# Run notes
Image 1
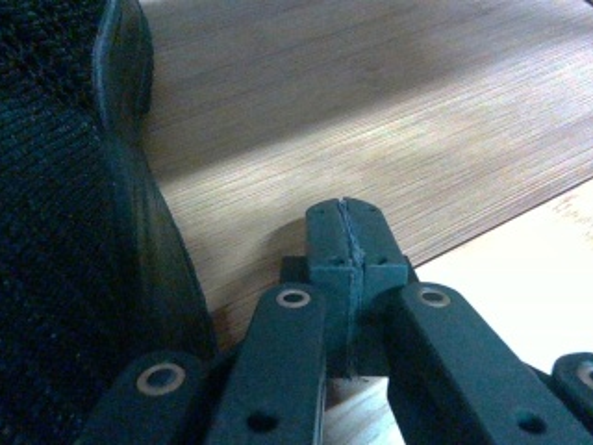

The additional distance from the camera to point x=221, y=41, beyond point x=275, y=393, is 11.1 centimeters.
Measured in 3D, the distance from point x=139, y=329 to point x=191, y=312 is 1.3 centimeters.
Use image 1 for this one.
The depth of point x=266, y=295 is 7.2 centimeters.
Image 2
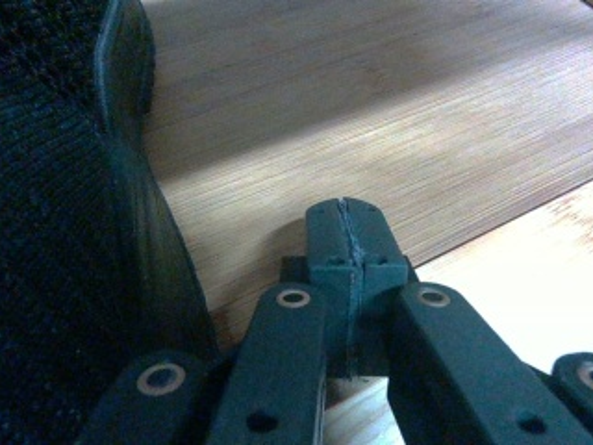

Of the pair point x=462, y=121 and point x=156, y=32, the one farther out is point x=156, y=32.
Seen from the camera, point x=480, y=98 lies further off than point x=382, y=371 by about 6.3 centimeters.
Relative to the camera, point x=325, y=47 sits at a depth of 15.9 centimeters.
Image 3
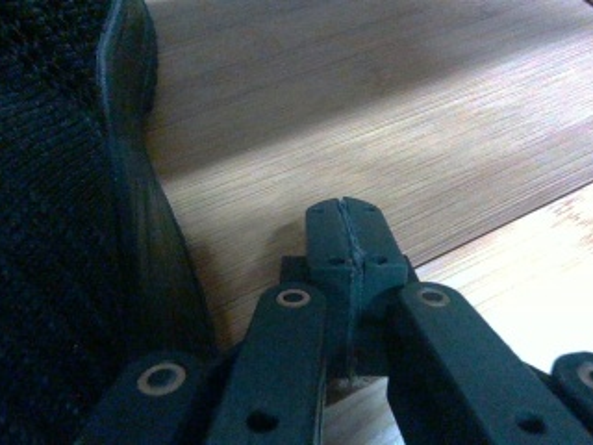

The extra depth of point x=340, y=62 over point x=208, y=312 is 5.4 centimeters.
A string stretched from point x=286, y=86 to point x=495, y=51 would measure 8.4 centimeters.
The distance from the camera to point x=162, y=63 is 15.6 centimeters.
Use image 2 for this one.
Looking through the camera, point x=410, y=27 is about 16.5 centimeters away.
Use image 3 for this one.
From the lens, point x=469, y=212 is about 12.2 centimeters away.
